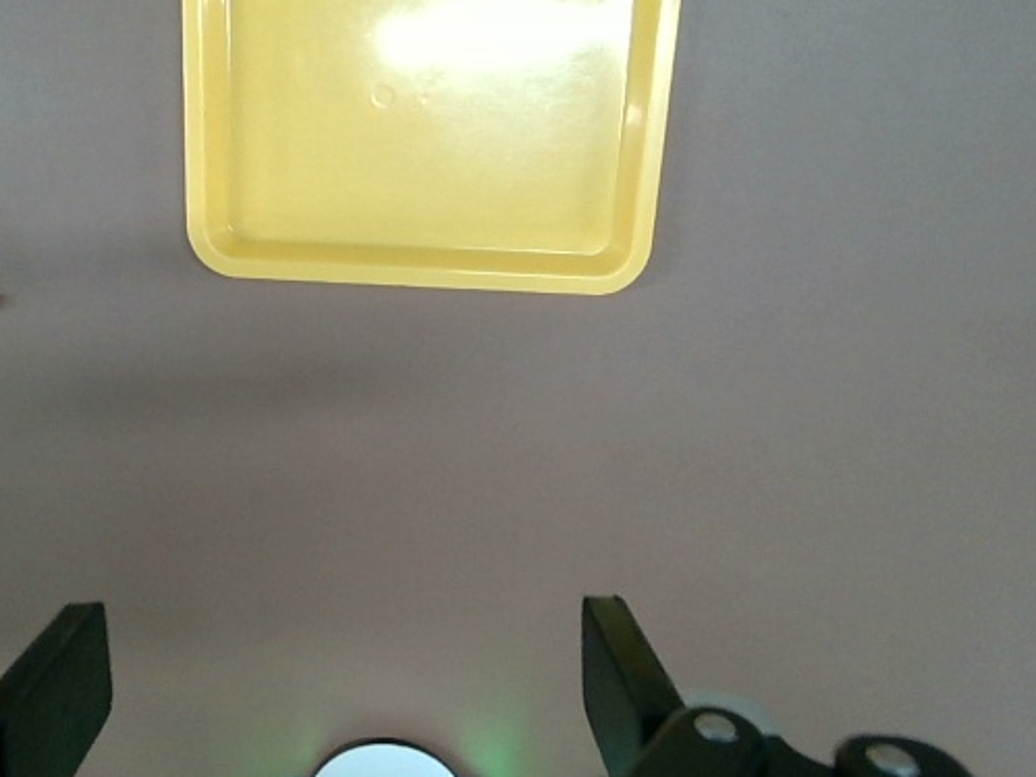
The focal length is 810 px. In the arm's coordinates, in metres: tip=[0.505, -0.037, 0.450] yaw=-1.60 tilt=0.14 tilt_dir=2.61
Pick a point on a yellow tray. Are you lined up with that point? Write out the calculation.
Yellow tray: pixel (416, 264)
Spot straight below the gripper: (418, 262)
Gap right in the image: about -0.002 m
Gap up in the image: about -0.002 m
Image right, in the arm's axes = (cos(yaw), sin(yaw)) = (cos(-1.60), sin(-1.60)) = (-0.029, -1.000)
Image up, in the arm's axes = (-sin(yaw), cos(yaw)) = (1.000, -0.029)
Move = gap right * image right + gap up * image up = -0.002 * (-0.029, -1.000) + (-0.002) * (1.000, -0.029) = (-0.002, 0.002) m
Target = tip + move = (0.505, -0.037) + (-0.002, 0.002) = (0.503, -0.035) m
Length of the move = sqrt((-0.002)^2 + 0.002^2) = 0.003 m
Lined up (within 0.02 m)? 0.003 < 0.02, so yes
